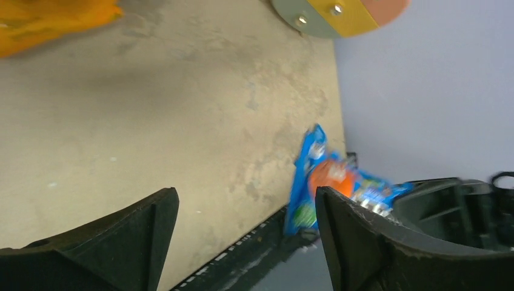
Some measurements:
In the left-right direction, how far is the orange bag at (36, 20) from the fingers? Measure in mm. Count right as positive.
-188
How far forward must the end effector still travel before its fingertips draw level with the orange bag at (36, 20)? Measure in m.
0.152
